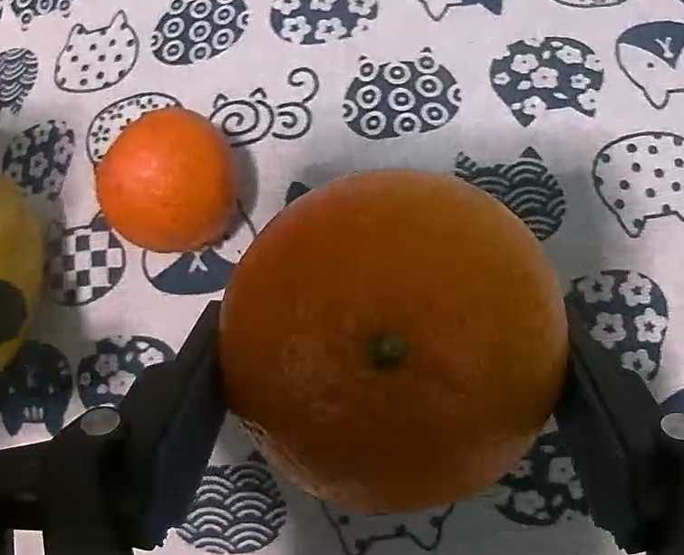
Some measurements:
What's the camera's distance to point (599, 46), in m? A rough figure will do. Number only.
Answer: 0.17
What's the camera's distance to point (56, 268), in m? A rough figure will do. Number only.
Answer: 0.19
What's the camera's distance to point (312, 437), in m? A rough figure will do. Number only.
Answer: 0.09
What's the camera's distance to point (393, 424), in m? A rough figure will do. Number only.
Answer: 0.08
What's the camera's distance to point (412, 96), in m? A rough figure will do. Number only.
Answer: 0.18
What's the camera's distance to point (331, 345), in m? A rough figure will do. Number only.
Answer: 0.08
